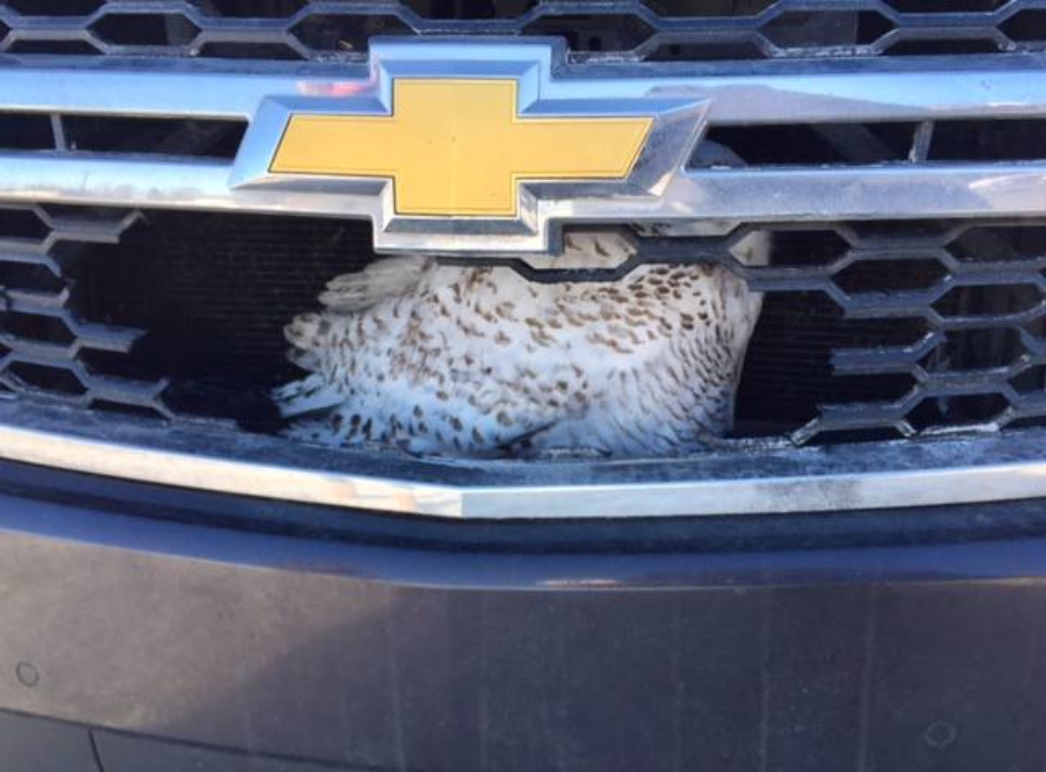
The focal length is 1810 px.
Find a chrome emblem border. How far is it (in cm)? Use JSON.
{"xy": [531, 100], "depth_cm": 87.5}
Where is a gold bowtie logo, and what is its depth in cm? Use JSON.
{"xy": [460, 148], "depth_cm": 87.8}
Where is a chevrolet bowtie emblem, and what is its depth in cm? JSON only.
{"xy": [474, 146], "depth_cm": 87.8}
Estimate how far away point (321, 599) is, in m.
0.927
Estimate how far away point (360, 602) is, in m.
0.923
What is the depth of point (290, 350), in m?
1.140
